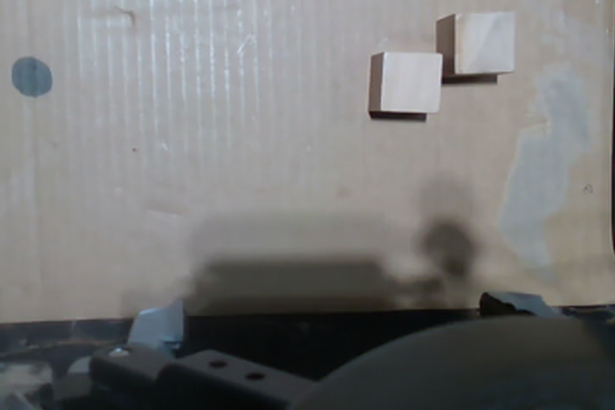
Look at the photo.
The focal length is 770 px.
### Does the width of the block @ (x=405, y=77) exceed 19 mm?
yes

